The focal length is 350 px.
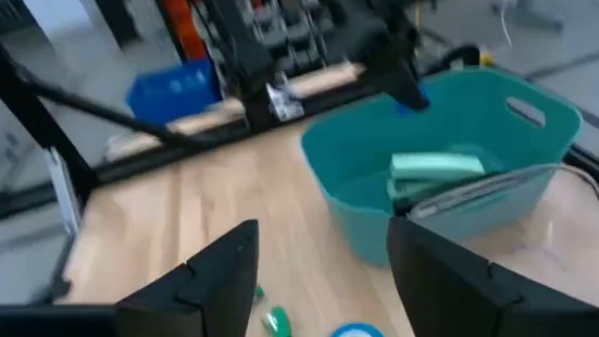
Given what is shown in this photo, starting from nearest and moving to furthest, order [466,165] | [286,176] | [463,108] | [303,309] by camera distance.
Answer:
[303,309] → [466,165] → [463,108] → [286,176]

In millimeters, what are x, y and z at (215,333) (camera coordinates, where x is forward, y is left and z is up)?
(64, 15, -30)

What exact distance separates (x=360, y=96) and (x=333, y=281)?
0.41 metres

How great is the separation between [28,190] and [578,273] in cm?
90.0

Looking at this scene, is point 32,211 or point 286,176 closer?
point 286,176

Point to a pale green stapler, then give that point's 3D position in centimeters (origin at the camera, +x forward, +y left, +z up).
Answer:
[438,166], at (45.7, -17.8, 0.2)

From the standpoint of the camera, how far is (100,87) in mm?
3516

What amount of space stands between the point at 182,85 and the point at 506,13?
2564 millimetres

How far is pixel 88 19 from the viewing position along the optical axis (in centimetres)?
416.3

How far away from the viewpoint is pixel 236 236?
0.293 feet

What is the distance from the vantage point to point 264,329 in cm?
38.8

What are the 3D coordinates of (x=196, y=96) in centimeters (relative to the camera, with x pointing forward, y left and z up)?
(234.6, 69.3, 48.4)

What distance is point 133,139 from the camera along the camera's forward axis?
765 mm

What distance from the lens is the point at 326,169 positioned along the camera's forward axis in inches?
19.66

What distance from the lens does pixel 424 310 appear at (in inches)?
3.29

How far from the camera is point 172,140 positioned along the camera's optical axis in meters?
0.66

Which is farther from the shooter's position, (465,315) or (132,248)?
(132,248)

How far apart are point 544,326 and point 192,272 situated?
58mm
